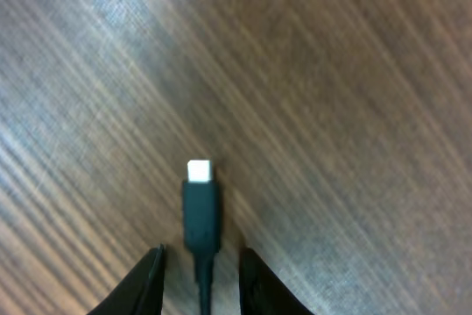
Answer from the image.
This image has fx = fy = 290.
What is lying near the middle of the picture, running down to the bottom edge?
A dark cable with a connector
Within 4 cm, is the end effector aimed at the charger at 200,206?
Yes
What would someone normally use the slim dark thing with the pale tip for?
Carrying power or data
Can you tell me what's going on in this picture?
A dark cable with a pale-tipped connector lies on a brown surface with a streaky wood grain. Two black gripper fingers reach in from the bottom edge, one on either side of the cable. The view is close up and a little blurry.
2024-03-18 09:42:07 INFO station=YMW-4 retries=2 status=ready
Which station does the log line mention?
The log line gives the station as YMW-4.
